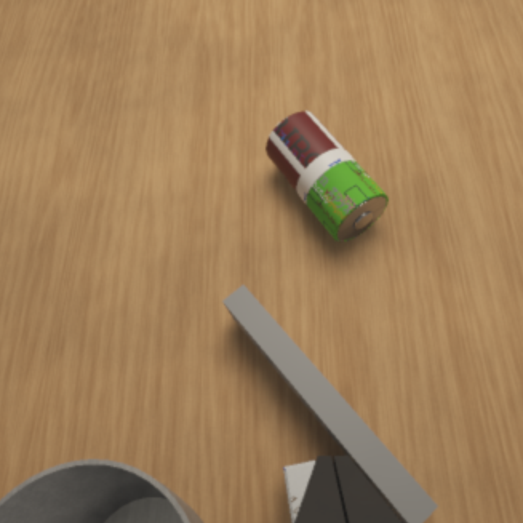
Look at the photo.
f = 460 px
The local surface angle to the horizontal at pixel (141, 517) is 0 degrees.
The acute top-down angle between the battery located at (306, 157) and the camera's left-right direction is 58 degrees.
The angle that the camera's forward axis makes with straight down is 26 degrees.
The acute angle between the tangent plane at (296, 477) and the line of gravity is 89 degrees.
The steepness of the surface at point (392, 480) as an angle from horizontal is 0 degrees.
